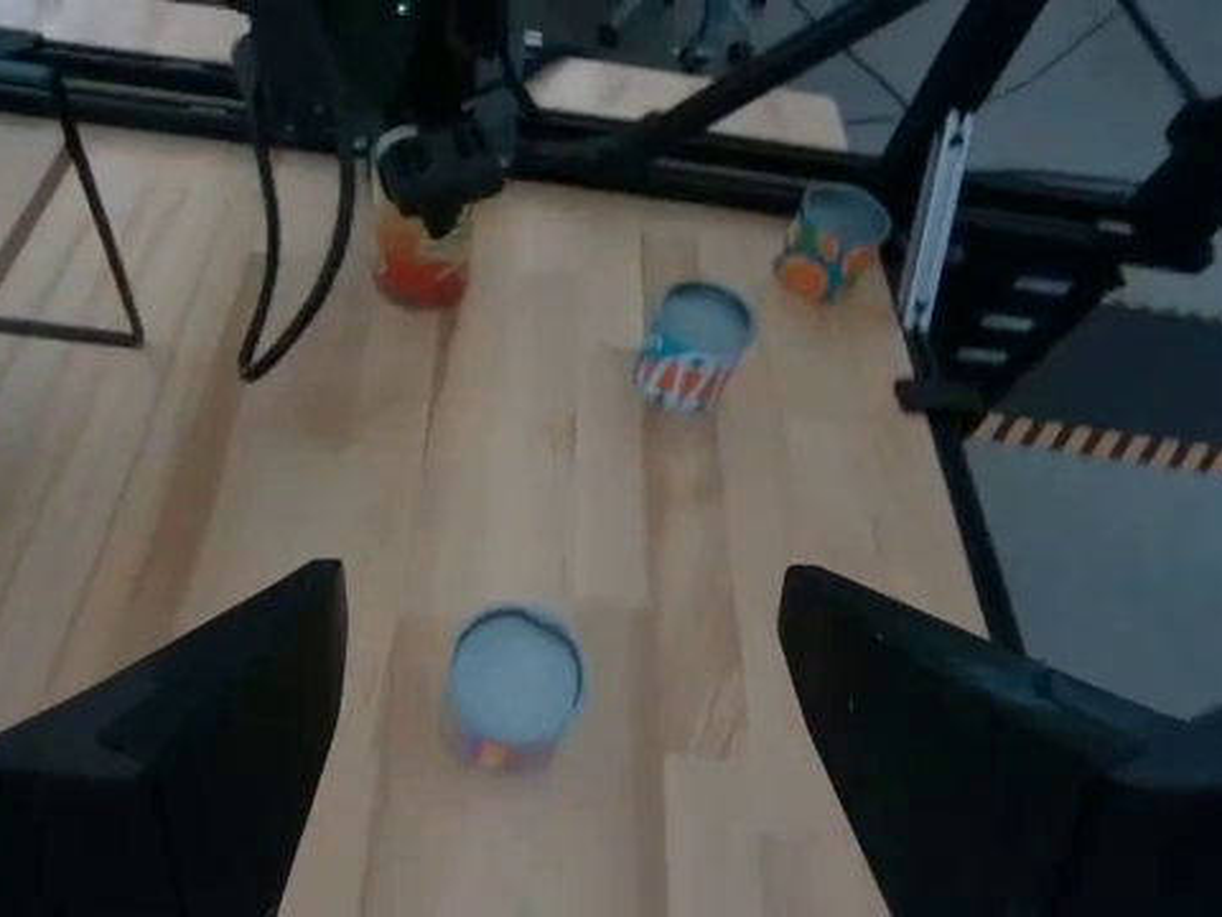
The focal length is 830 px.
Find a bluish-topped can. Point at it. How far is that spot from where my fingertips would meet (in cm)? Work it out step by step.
Where the fingertips would meet: pixel (583, 610), depth ≈ 11.0 cm
Bluish-topped can: pixel (520, 686), depth ≈ 37.3 cm
Ahead = object depth − fingertip depth = 37.3 − 11.0 = 26.3 cm
Right of the fingertips ≈ -0.4 cm
Down from the fingertips ≈ 8.1 cm
Straight-line distance = √(ahead² + right² + down²) = √(26.3² + (-0.4)² + 8.1²) = 27.5 cm
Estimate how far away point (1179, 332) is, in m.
1.997
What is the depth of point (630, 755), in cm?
41.3
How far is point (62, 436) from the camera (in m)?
0.477
